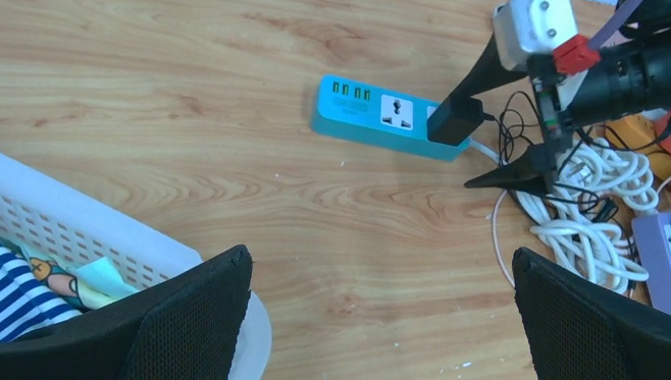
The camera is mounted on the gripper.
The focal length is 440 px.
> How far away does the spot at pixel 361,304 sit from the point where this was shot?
Estimated at 15.0 in.
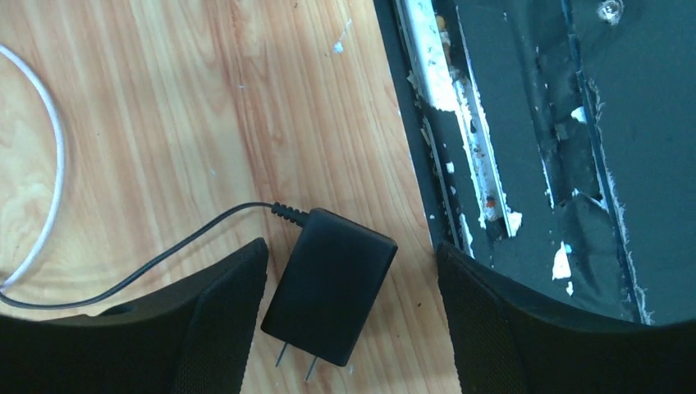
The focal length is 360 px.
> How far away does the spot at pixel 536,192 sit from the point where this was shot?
Estimated at 5.8 in.
